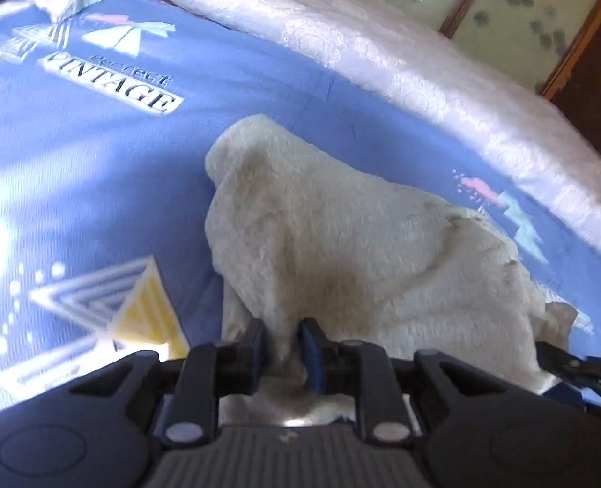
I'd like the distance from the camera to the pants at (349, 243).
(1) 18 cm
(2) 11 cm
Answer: 1
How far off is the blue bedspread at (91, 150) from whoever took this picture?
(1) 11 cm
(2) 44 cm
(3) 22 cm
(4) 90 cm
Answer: 3
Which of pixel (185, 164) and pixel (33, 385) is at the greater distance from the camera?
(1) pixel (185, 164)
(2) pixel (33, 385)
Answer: 1
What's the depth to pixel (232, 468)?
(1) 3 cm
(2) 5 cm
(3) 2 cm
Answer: 2
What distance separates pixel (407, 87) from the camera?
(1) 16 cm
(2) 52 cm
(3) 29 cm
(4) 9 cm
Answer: 2
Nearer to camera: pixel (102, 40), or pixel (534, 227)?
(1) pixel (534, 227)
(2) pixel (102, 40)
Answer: 2
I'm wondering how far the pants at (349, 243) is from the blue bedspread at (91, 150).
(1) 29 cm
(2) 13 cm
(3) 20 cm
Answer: 3
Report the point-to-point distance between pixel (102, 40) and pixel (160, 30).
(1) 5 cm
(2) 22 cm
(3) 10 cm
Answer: 3
